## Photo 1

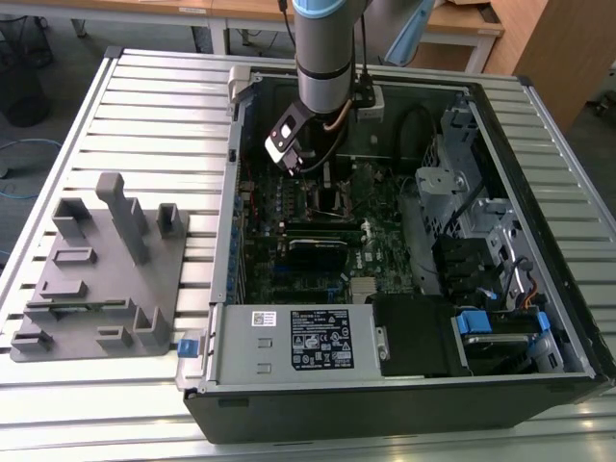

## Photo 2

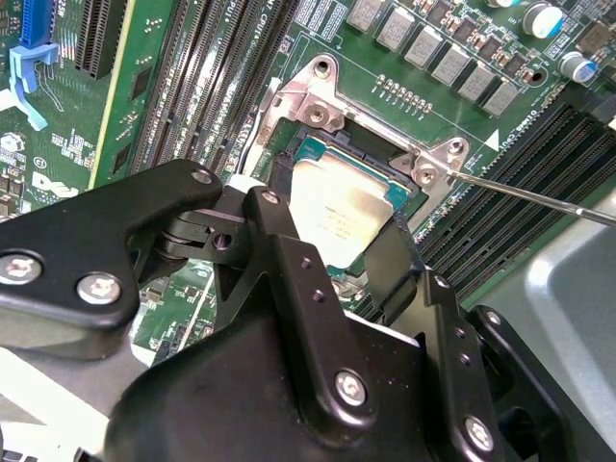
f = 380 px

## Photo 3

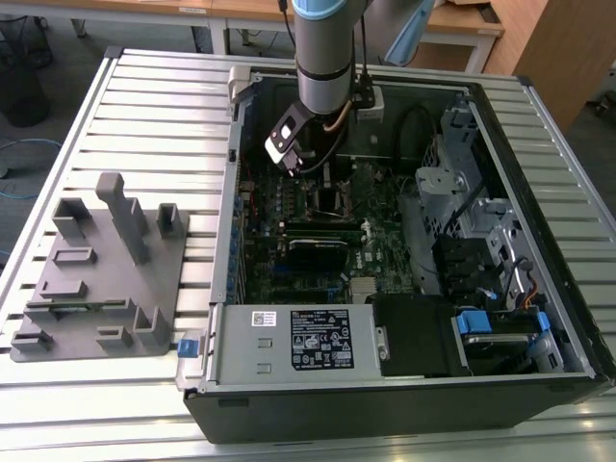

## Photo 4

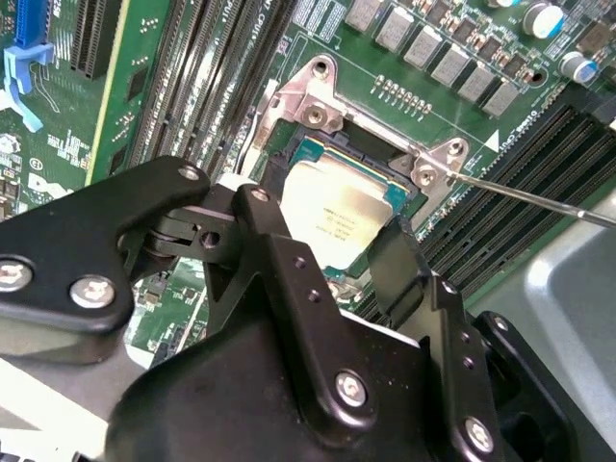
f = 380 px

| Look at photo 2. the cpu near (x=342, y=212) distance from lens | 6in |
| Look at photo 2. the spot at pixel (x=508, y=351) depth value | 4in |
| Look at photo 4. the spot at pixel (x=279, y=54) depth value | 5in |
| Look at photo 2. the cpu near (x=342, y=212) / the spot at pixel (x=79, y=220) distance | 4in |
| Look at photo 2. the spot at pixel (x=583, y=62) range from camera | 4in |
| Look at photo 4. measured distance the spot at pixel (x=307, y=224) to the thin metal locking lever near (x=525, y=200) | 3in |
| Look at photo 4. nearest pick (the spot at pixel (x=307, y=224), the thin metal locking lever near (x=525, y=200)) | the thin metal locking lever near (x=525, y=200) |
